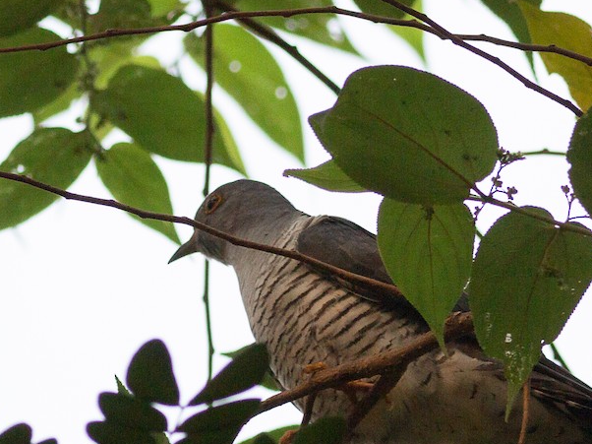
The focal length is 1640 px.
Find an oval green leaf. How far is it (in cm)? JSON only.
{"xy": [409, 135], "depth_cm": 65.9}
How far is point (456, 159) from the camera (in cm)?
66.5
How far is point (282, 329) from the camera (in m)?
1.202
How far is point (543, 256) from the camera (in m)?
0.683
